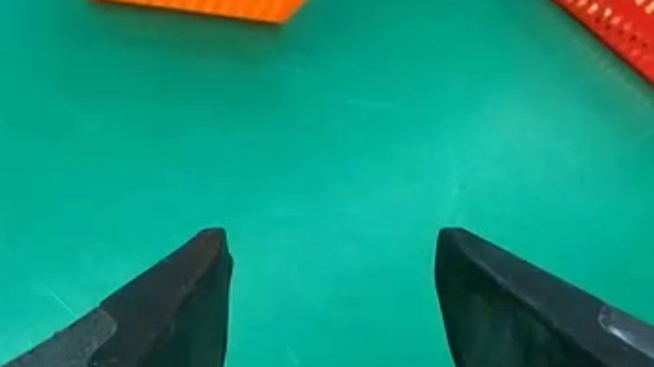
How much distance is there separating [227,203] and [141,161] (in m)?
0.04

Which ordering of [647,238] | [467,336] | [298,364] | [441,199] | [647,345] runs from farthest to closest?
[647,238] > [441,199] > [298,364] > [467,336] > [647,345]

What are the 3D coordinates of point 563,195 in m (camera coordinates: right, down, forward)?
(0.115, 0.006, 0.309)

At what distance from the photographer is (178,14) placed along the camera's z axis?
26.3 cm

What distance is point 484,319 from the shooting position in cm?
8.9

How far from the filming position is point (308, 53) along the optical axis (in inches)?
11.18

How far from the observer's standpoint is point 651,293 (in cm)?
30.2

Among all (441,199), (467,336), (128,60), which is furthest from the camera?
(441,199)

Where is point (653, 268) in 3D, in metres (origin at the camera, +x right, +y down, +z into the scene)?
(0.158, 0.041, 0.311)

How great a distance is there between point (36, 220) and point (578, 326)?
178 millimetres

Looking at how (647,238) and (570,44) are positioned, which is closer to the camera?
(647,238)

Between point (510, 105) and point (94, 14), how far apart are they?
21.1cm

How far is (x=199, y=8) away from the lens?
0.26 meters

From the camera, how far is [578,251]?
295 mm

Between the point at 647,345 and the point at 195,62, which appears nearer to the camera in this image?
the point at 647,345

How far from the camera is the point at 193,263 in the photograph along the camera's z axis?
0.293ft

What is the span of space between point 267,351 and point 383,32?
0.17 metres

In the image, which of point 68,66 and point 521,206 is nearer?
point 68,66

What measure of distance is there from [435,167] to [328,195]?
0.06 meters

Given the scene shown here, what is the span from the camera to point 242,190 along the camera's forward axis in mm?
236

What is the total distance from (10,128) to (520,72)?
0.26 meters

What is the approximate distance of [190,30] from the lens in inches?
10.27

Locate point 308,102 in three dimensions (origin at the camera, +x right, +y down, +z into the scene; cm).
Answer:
(-0.9, -3.7, 27.1)
